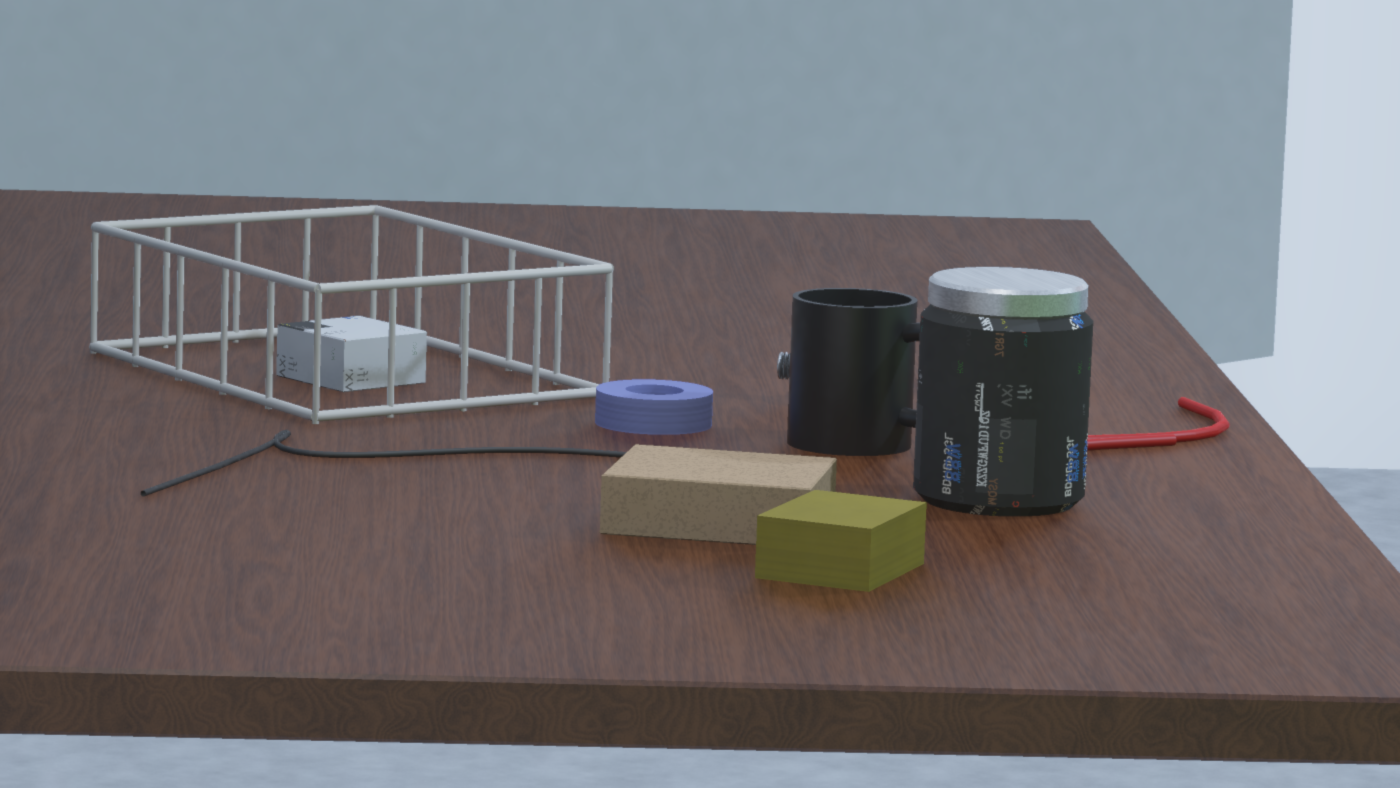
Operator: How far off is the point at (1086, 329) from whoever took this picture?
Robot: Measured from the camera, the point at (1086, 329) is 2.64 meters away.
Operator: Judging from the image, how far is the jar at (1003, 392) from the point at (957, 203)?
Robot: The distance from the jar at (1003, 392) to the point at (957, 203) is 5.08 meters.
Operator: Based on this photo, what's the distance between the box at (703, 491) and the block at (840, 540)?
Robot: The estimated distance from the block at (840, 540) to the box at (703, 491) is 0.12 meters.
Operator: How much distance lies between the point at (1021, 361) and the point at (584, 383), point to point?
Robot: The vector from the point at (1021, 361) to the point at (584, 383) has a length of 0.40 meters.
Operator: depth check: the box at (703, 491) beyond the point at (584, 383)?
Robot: No
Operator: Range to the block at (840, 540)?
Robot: The image puts the block at (840, 540) at a depth of 2.45 meters.
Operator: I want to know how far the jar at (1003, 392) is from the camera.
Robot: The camera depth at the jar at (1003, 392) is 2.62 meters.
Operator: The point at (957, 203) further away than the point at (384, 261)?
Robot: Yes
